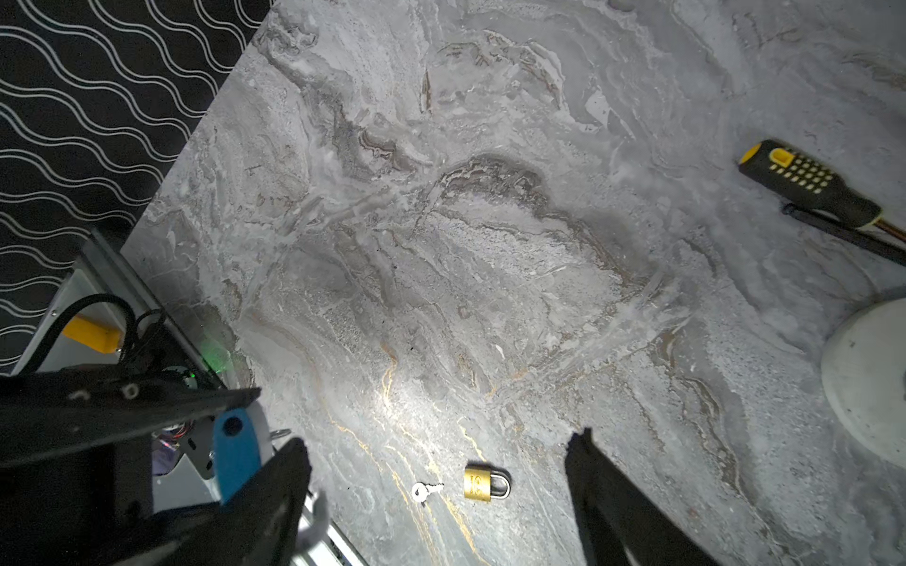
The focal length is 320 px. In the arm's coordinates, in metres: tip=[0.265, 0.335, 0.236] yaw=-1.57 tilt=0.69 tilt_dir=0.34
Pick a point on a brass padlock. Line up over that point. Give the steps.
Brass padlock: pixel (482, 482)
Spot straight below the gripper: (495, 371)
Offset right in the image ≈ -0.014 m
Offset up in the image ≈ -0.092 m
Image right, in the arm's axes = (cos(yaw), sin(yaw)) = (cos(-1.57), sin(-1.57)) = (0.001, -1.000)
Image up, in the arm's axes = (-sin(yaw), cos(yaw)) = (1.000, 0.001)
Move = offset right × image right + offset up × image up = -0.014 × (0.001, -1.000) + (-0.092) × (1.000, 0.001) = (-0.092, 0.014) m
Goal = tip + move = (0.265, 0.335) + (-0.092, 0.014) = (0.173, 0.349) m
Distance to move = √((-0.092)² + 0.014²) = 0.093 m
Lined up to begin with (within 0.02 m)? 0.093 ≥ 0.02, so no
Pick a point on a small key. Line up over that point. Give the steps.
Small key: pixel (425, 490)
Spot straight below the gripper: (495, 371)
Offset right in the image ≈ -0.072 m
Offset up in the image ≈ -0.108 m
Image right, in the arm's axes = (cos(yaw), sin(yaw)) = (cos(-1.57), sin(-1.57)) = (0.001, -1.000)
Image up, in the arm's axes = (-sin(yaw), cos(yaw)) = (1.000, 0.001)
Move = offset right × image right + offset up × image up = -0.072 × (0.001, -1.000) + (-0.108) × (1.000, 0.001) = (-0.108, 0.072) m
Goal = tip + move = (0.265, 0.335) + (-0.108, 0.072) = (0.157, 0.407) m
Distance to move = √((-0.108)² + 0.072²) = 0.130 m
Lined up to begin with (within 0.02 m)? 0.130 ≥ 0.02, so no
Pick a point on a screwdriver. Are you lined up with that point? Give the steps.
Screwdriver: pixel (808, 183)
Spot straight below the gripper: (495, 371)
Offset right in the image ≈ 0.245 m
Offset up in the image ≈ 0.138 m
Image right, in the arm's axes = (cos(yaw), sin(yaw)) = (cos(-1.57), sin(-1.57)) = (0.001, -1.000)
Image up, in the arm's axes = (-sin(yaw), cos(yaw)) = (1.000, 0.001)
Move = offset right × image right + offset up × image up = 0.245 × (0.001, -1.000) + 0.138 × (1.000, 0.001) = (0.138, -0.245) m
Goal = tip + move = (0.265, 0.335) + (0.138, -0.245) = (0.403, 0.090) m
Distance to move = √(0.138² + (-0.245)²) = 0.281 m
Lined up (within 0.02 m)? 0.281 ≥ 0.02, so no
